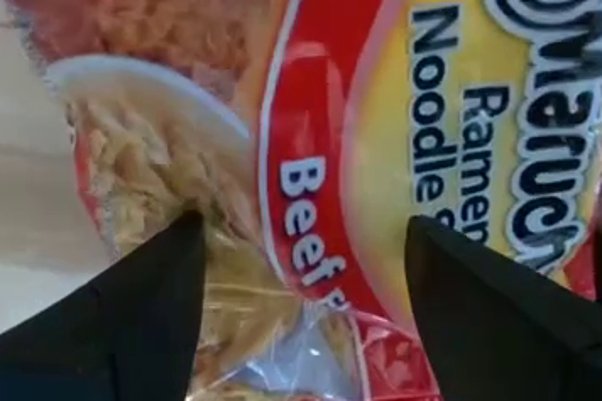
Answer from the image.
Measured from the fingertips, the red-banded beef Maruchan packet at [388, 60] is 3.8 cm away.
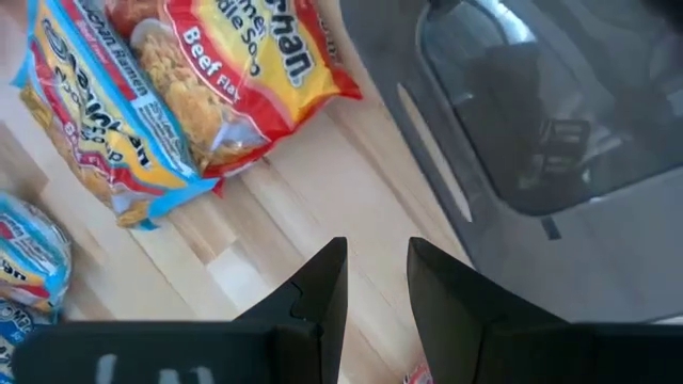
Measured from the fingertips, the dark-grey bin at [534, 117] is 11.1 cm away.
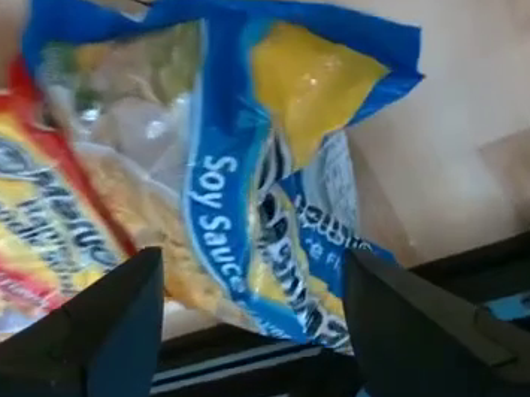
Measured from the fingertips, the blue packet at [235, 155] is 2.7 cm away.
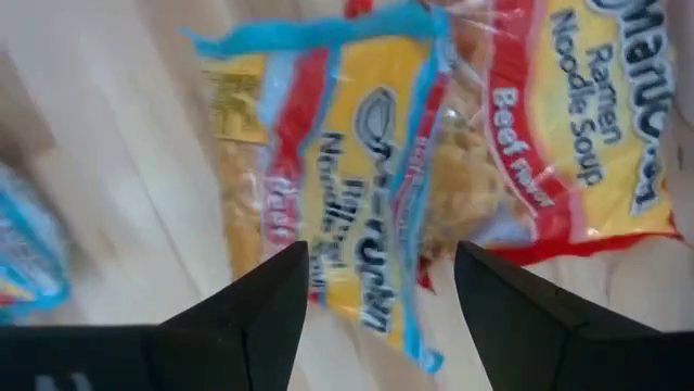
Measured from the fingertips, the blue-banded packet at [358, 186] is 3.0 cm away.
